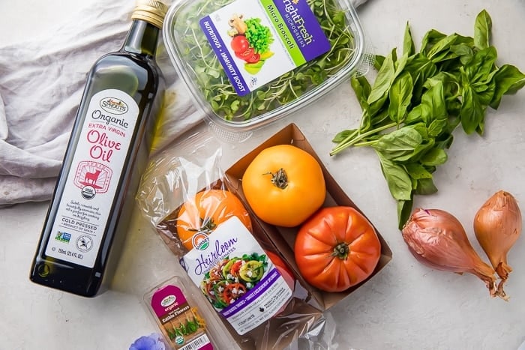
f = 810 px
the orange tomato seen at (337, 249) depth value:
756 millimetres.
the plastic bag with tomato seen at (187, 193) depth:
801 millimetres.
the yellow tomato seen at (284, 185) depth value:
755 millimetres.
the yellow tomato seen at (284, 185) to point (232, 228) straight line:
63 millimetres.
